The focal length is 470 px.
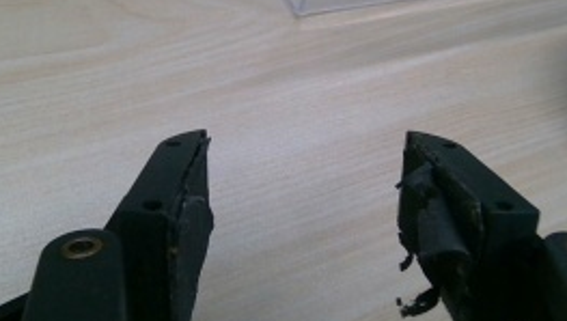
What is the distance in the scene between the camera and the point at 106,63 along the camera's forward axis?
171mm

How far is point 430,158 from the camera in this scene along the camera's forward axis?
0.310 feet

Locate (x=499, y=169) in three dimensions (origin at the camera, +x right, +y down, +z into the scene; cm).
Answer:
(8.4, 0.3, 18.5)

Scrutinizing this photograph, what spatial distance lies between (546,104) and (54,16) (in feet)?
0.694

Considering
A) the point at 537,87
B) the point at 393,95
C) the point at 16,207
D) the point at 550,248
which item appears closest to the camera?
the point at 550,248

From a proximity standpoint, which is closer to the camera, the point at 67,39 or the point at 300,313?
the point at 300,313

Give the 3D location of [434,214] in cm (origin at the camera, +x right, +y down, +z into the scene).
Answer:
(2.7, 1.0, 8.7)

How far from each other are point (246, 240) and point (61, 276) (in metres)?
0.088

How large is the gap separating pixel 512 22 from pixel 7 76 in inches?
9.03

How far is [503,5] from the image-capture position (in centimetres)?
24.2

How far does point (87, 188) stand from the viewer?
0.476ft

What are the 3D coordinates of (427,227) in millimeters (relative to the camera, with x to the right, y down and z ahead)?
(26, 12, 86)

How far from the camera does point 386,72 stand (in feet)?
0.655

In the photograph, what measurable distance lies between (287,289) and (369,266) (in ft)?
0.094

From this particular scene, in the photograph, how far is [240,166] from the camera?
16.1 centimetres

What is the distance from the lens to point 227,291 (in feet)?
0.455

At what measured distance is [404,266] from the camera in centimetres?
14.9

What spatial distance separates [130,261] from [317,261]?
0.085m

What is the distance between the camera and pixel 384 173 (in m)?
0.172

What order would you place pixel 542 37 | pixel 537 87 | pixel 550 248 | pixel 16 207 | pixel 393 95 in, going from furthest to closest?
pixel 542 37 → pixel 537 87 → pixel 393 95 → pixel 16 207 → pixel 550 248

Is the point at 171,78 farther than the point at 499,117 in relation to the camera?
No

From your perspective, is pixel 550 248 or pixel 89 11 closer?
pixel 550 248

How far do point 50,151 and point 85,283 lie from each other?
10.2 centimetres
